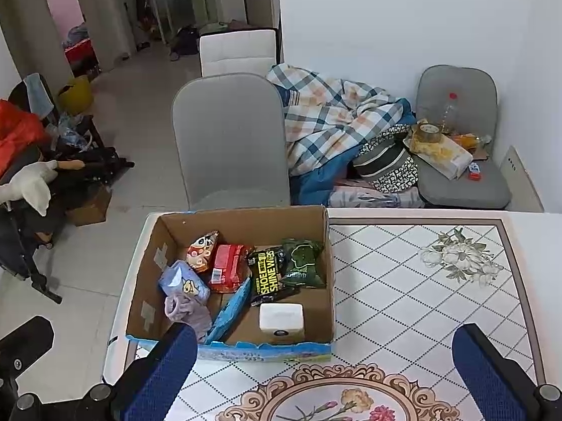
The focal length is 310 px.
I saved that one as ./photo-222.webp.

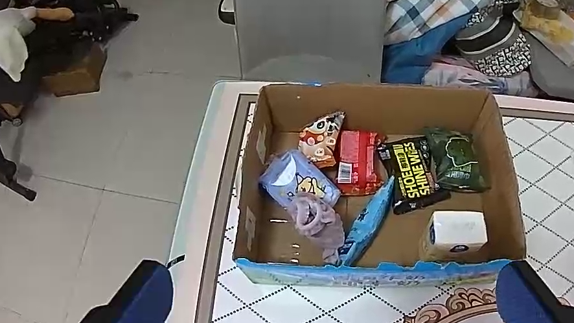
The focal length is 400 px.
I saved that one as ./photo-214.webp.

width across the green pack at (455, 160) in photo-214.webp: 65 mm
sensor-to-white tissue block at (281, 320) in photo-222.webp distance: 440 mm
